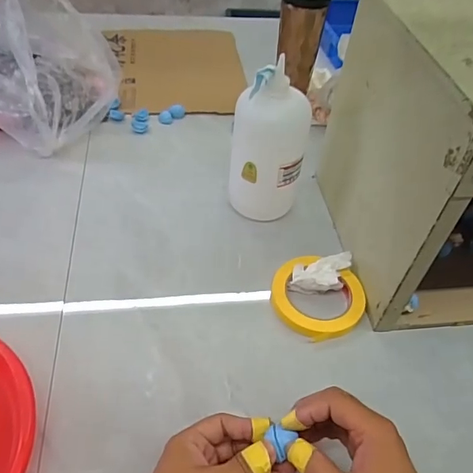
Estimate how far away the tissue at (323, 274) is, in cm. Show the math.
Endpoints: (288, 283), (350, 266)
Actual size ≈ 7.9 cm
Size in pixels = √((350 - 288)² + (283 - 266)²) = 64 px
Focal length ≈ 460 px
Distance = focal length × actual size / size in pixels = 460 × 7.9 / 64 = 56.8 cm
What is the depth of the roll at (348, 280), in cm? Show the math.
Endpoints: (270, 297), (366, 298)
Actual size ≈ 11.4 cm
Size in pixels = √((366 - 270)² + (298 - 297)²) = 96 px
Distance = focal length × actual size / size in pixels = 460 × 11.4 / 96 = 54.6 cm
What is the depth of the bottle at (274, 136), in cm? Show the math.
Endpoints: (281, 53), (262, 221)
Actual size ≈ 21.8 cm
Size in pixels = √((281 - 262)² + (221 - 53)²) = 169 px
Distance = focal length × actual size / size in pixels = 460 × 21.8 / 169 = 59.3 cm
